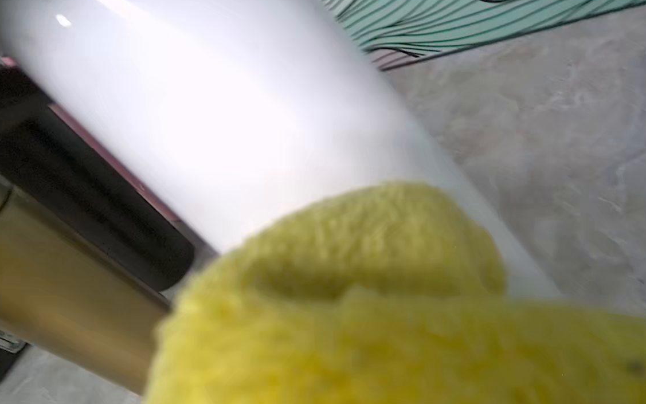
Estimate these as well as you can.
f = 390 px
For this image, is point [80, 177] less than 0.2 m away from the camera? No
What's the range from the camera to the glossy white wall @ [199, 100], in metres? Approx. 0.088 m
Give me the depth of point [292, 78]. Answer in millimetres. Approx. 88 mm
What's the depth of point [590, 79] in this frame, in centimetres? Approx. 37.2 cm
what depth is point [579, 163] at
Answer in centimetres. Approx. 31.9 cm
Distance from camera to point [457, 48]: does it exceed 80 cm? No
